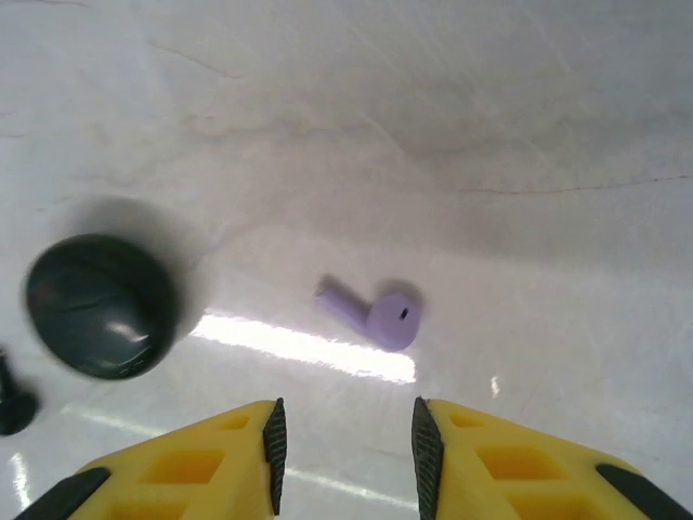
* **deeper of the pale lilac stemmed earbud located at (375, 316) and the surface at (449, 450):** the pale lilac stemmed earbud located at (375, 316)
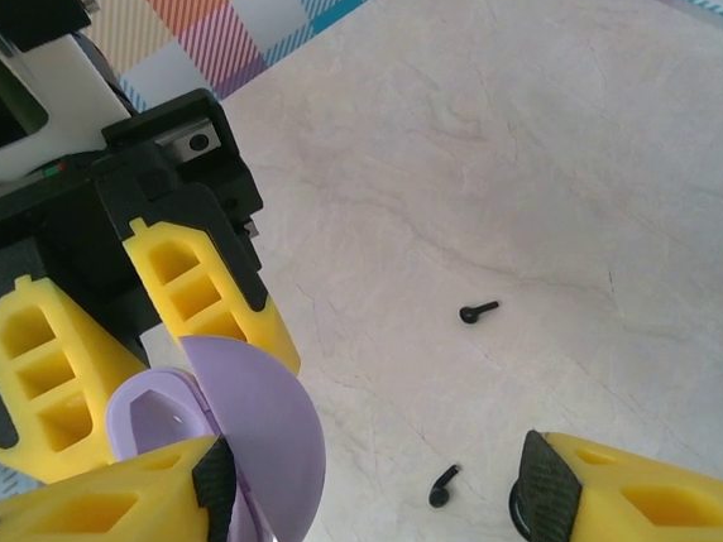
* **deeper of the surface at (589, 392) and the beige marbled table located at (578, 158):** the beige marbled table located at (578, 158)
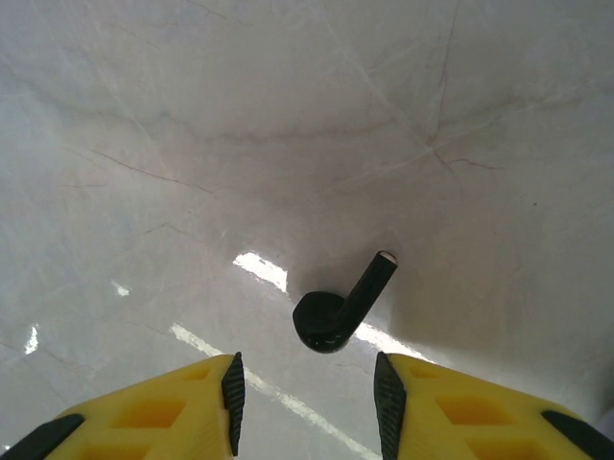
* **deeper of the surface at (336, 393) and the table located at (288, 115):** the surface at (336, 393)
